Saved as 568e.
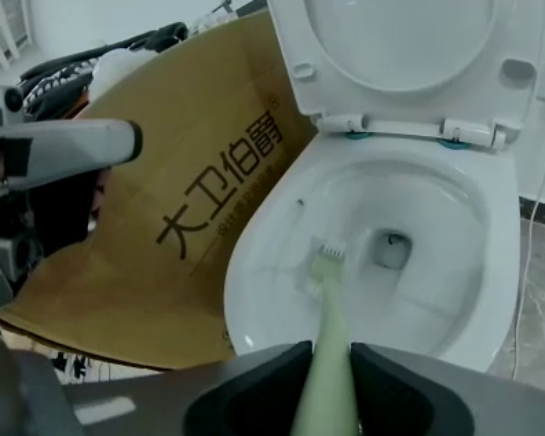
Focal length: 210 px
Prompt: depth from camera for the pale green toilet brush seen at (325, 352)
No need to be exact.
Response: 0.09 m, roughly.

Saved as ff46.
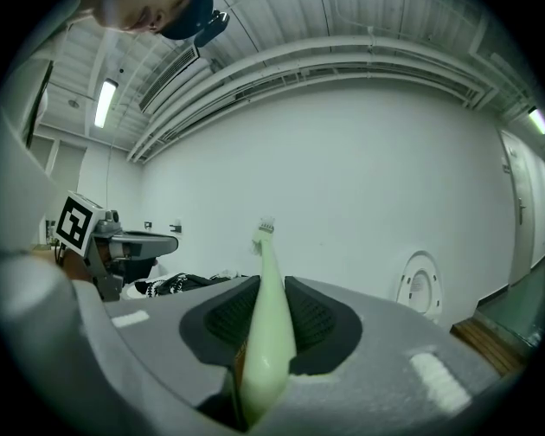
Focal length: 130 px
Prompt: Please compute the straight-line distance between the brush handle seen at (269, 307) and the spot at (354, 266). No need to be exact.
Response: It's about 0.95 m.

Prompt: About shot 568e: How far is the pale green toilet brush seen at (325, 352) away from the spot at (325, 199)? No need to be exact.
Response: That's roughly 0.33 m.

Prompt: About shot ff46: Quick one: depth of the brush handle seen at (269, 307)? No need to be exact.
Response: 0.08 m from the camera.

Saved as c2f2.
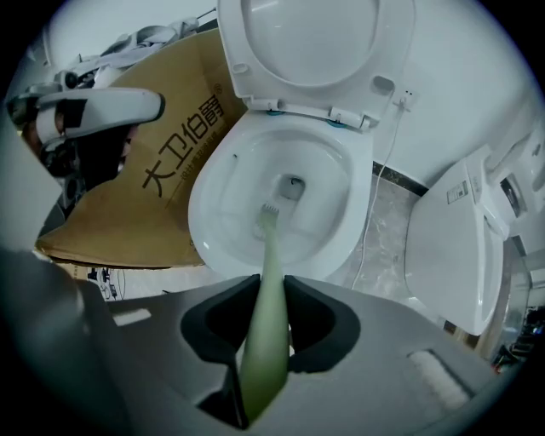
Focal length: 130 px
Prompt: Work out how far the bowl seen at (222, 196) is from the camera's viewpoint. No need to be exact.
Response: That's 0.31 m.

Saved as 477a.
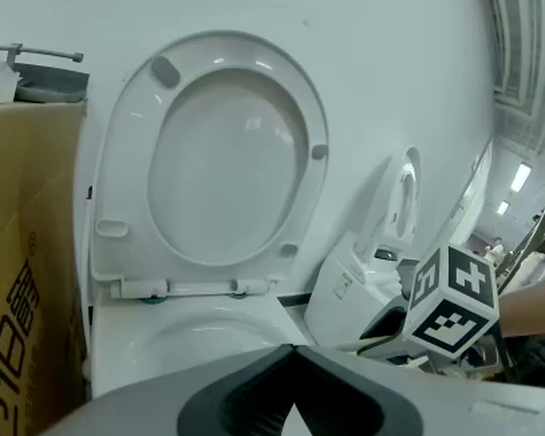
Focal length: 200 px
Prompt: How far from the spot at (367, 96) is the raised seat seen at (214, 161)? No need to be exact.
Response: It's about 0.65 m.

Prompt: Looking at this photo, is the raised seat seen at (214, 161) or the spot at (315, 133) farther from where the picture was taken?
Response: It's the spot at (315, 133).

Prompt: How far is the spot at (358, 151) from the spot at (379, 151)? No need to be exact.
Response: Around 0.14 m, point to point.

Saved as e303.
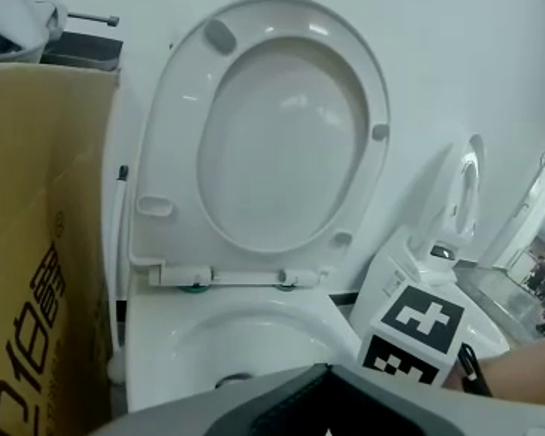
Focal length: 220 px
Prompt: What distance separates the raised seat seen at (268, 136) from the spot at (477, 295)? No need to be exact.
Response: Somewhere around 2.11 m.

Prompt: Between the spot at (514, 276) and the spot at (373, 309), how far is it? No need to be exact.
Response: I'd say 5.20 m.

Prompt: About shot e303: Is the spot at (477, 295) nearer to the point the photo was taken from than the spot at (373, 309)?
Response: no

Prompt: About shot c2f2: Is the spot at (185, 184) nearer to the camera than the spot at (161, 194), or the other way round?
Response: The spot at (161, 194), by the look of it.

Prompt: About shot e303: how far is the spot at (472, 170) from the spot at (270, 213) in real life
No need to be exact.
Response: My estimate is 0.91 m.

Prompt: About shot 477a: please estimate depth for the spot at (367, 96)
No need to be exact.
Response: It's 0.64 m away.

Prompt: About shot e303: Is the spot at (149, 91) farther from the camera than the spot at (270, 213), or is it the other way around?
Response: The more distant is the spot at (149, 91).

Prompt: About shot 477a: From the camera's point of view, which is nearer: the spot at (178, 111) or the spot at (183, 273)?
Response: Going with the spot at (178, 111).

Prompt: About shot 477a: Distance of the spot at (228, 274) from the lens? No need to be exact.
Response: It's about 0.36 m away.

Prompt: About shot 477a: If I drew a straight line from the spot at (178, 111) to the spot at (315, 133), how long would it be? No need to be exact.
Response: About 0.22 m, straight-line.

